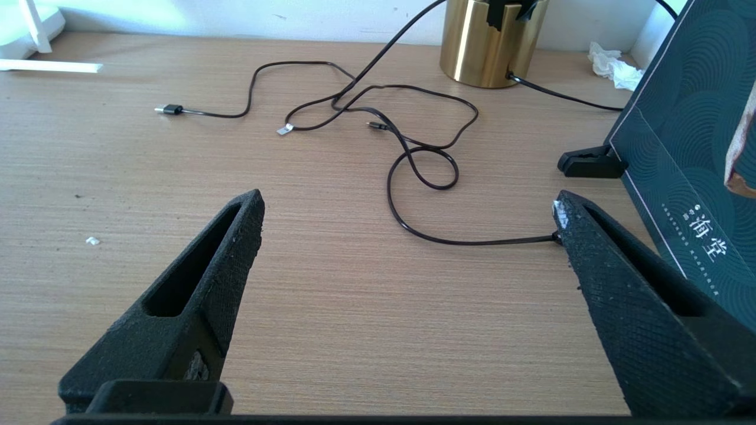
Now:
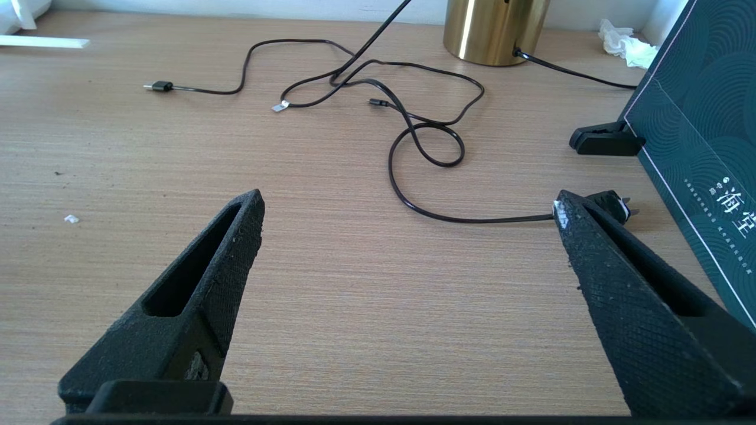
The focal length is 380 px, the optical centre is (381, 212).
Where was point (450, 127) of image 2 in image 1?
[445, 151]
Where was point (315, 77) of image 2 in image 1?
[317, 100]
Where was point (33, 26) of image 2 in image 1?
[48, 49]
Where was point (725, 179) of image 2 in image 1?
[697, 207]
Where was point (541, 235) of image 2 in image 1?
[529, 256]
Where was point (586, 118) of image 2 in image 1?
[574, 141]
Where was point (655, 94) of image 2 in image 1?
[637, 121]
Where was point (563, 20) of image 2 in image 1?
[555, 41]
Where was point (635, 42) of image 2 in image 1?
[622, 65]
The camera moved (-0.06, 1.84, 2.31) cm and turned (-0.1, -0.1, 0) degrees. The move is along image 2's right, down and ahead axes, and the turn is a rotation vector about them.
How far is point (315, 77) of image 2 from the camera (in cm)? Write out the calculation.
Match in image 1: (317, 100)
Lens distortion: small
Without the rotation = (317, 100) rotated by (0.1, 0.1, 0) degrees = (318, 99)
Disparity in y = 99 - 77 = 22 px
Pixels from centre = 99 - 212 = -113 px
Depth = (focal length × move down - pixels from centre × move ahead) / disparity = (380 × 1.84 - (-113) × 2.31) / 22 = (699.2 - (-261.03)) / 22 = 960.23 / 22 = 43.6 cm
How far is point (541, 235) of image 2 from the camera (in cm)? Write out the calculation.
Match in image 1: (529, 256)
Lens distortion: small
Without the rotation = (529, 256) rotated by (0.1, 0.1, 0) degrees = (530, 255)
Disparity in y = 255 - 235 = 20 px
Pixels from centre = 255 - 212 = 43 px
Depth = (focal length × move down - pixels from centre × move ahead) / disparity = (380 × 1.84 - 43 × 2.31) / 20 = (699.2 - 99.33) / 20 = 599.87 / 20 = 30.0 cm
